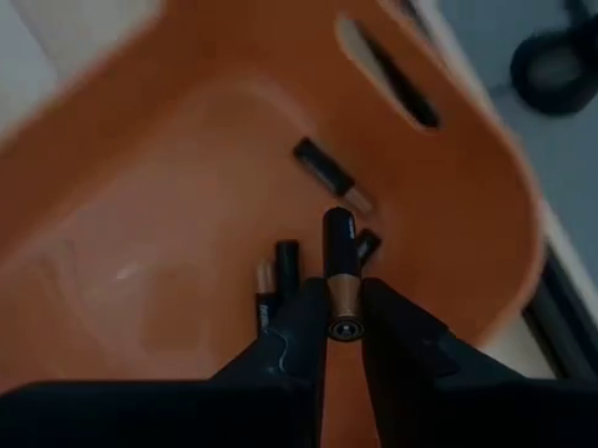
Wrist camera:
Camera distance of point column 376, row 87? about 148mm
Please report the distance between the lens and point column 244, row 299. about 180mm
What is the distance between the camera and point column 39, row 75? about 181mm
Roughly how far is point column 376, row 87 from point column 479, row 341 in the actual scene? about 94mm
